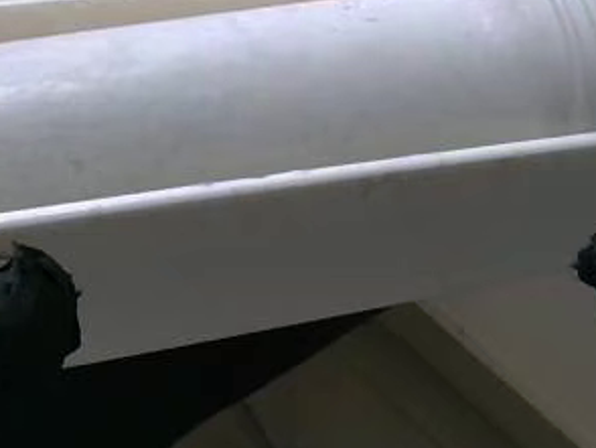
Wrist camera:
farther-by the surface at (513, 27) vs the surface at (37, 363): 4 cm
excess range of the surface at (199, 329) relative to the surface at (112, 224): 2 cm
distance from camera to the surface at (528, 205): 12 cm
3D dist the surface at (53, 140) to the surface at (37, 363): 4 cm
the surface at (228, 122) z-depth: 12 cm
